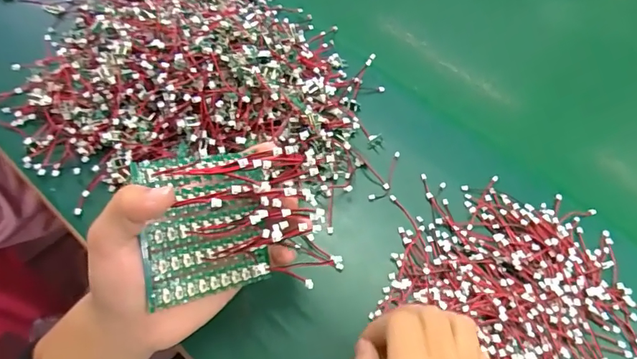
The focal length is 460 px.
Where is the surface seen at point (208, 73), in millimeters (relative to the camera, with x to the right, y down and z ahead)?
(-84, -81, 352)

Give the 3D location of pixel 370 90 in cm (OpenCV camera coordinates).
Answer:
(5.0, -8.6, 44.1)

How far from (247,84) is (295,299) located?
0.171m

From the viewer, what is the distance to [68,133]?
1.312 ft

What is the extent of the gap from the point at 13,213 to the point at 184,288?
507 mm

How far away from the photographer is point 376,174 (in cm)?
39.7

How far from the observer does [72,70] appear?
419 mm

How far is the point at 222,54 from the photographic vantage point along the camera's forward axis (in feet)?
1.171

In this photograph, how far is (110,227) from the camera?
9.92 inches

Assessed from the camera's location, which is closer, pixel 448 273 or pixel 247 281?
pixel 247 281

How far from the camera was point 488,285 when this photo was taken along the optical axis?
1.117 feet

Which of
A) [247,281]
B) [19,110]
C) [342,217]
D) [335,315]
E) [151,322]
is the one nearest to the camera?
[151,322]

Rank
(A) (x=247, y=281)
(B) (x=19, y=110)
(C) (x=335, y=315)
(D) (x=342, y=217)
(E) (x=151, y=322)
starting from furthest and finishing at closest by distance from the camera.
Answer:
(B) (x=19, y=110)
(D) (x=342, y=217)
(C) (x=335, y=315)
(A) (x=247, y=281)
(E) (x=151, y=322)

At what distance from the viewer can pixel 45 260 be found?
1088 millimetres

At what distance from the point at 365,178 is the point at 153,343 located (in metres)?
0.207

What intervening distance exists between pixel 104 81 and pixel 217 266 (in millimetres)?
209

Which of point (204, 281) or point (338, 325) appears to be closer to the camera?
point (204, 281)

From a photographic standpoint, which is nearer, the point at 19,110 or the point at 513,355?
the point at 513,355

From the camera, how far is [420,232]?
367 mm

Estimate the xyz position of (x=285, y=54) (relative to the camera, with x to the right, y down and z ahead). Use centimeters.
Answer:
(-2.9, -10.8, 39.6)

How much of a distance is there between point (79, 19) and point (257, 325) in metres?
0.363

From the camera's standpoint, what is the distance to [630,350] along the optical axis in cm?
32.4

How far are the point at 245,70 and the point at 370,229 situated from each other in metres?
0.161
